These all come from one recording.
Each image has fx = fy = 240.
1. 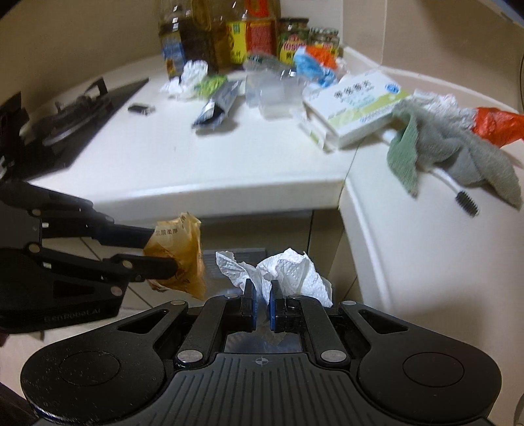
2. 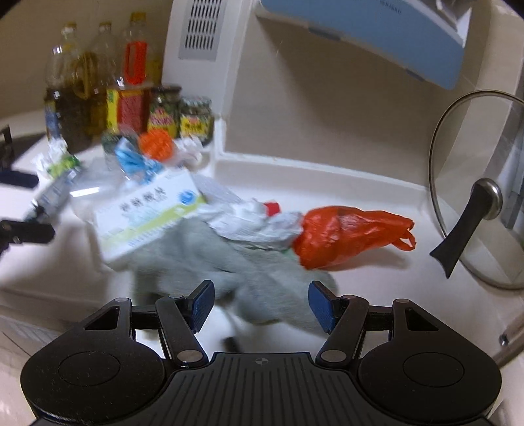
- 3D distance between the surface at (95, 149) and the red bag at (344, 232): 497 mm.
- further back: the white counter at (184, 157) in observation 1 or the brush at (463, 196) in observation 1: The white counter.
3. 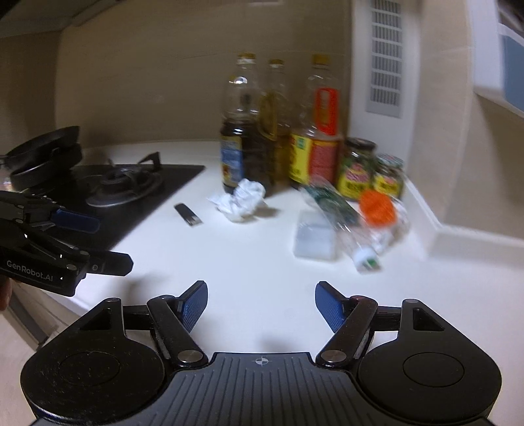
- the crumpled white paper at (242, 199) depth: 404 mm.
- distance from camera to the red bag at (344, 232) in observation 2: 246 mm.
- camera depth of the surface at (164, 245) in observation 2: 212 mm.
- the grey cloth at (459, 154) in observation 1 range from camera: 186 mm.
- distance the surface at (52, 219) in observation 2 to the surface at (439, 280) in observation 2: 589 mm.
